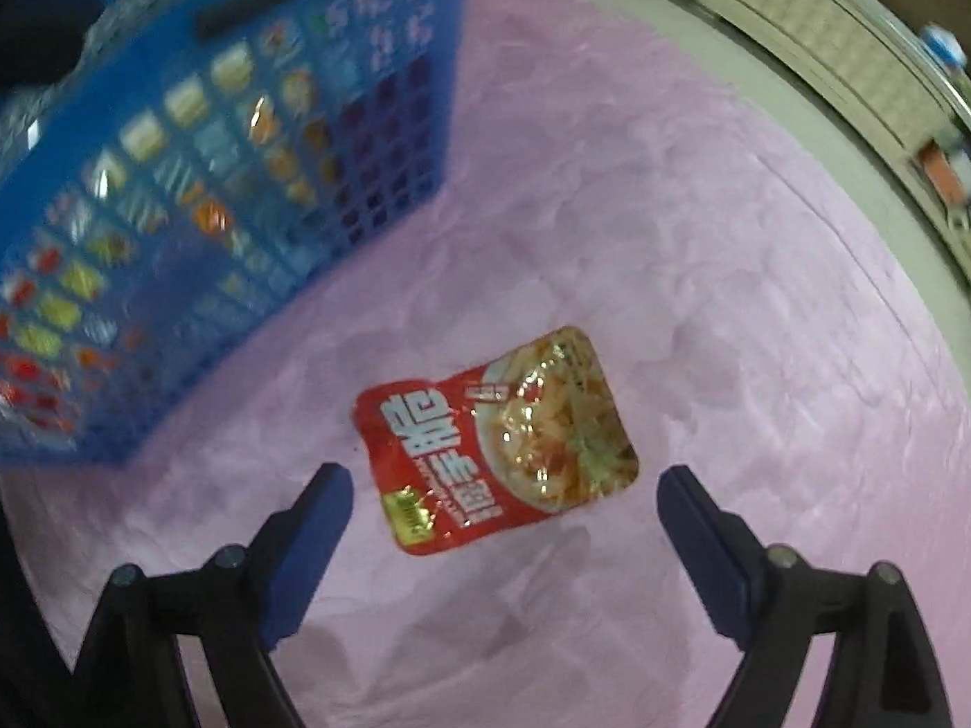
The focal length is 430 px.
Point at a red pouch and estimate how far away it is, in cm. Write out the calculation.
Position in the image: (480, 449)
Edges: (375, 480), (614, 404)
Size in pixels = sqrt((614 - 375)^2 + (480 - 404)^2) = 251 px
Physical size ≈ 9.0 cm
Depth = focal length * physical size / size in pixels = 430 * 9.0 / 251 = 15.4 cm
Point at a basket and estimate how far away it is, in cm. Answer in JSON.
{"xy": [253, 108], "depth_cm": 8.4}
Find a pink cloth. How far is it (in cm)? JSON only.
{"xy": [615, 196], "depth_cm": 17.9}
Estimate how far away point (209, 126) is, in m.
0.077
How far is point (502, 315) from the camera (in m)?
0.160
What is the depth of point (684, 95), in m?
0.206
